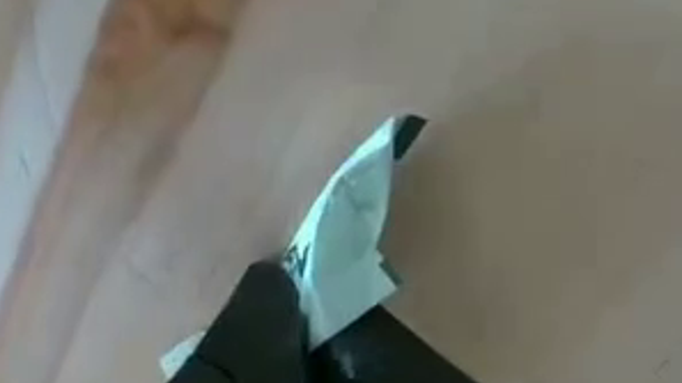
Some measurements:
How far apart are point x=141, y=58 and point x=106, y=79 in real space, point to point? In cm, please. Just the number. 0.5
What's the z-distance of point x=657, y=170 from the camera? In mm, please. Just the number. 96
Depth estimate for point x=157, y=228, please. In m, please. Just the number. 0.088
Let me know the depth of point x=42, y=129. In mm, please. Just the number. 79
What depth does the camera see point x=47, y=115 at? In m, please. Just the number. 0.079
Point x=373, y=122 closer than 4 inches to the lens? Yes.
